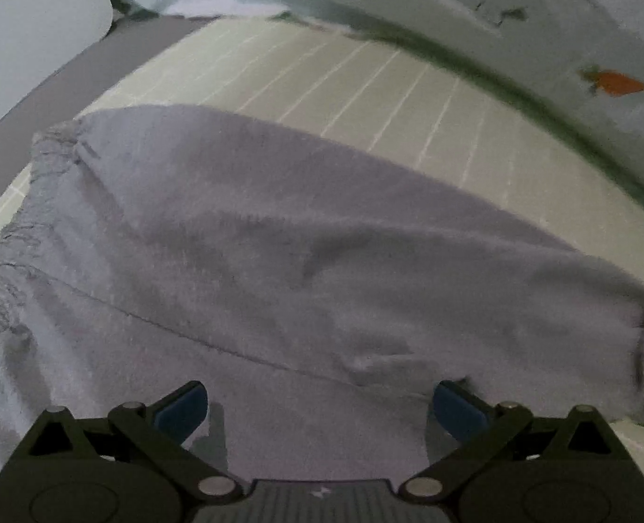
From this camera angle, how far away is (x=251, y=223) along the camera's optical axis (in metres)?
0.22

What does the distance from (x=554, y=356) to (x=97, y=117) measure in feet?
1.35

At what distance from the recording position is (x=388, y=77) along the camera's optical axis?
32.8cm

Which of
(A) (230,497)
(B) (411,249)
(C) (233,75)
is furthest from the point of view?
(C) (233,75)

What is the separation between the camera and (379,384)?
173 mm

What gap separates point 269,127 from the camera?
26.7 cm

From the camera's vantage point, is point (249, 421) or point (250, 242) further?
point (250, 242)

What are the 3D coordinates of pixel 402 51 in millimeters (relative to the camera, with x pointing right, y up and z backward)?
(91, 254, -365)

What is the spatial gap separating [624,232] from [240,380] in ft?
1.26

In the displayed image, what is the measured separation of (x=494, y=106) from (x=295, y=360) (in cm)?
34.0

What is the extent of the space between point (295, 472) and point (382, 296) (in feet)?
0.36

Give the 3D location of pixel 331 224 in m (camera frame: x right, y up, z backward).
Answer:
(0.006, 0.023, -0.219)

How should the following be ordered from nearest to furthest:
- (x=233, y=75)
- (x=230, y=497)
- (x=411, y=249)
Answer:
(x=230, y=497)
(x=411, y=249)
(x=233, y=75)

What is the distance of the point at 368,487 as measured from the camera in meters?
0.06

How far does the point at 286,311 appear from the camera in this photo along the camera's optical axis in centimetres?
19.4

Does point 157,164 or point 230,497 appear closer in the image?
point 230,497

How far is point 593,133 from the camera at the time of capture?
1.036ft

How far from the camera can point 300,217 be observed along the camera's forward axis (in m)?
0.22

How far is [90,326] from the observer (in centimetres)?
17.8

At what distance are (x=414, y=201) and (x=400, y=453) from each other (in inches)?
6.53

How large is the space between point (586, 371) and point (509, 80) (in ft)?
1.07

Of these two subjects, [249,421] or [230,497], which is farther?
[249,421]

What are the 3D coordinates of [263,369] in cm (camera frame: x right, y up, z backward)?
(-3.1, -5.6, -17.8)
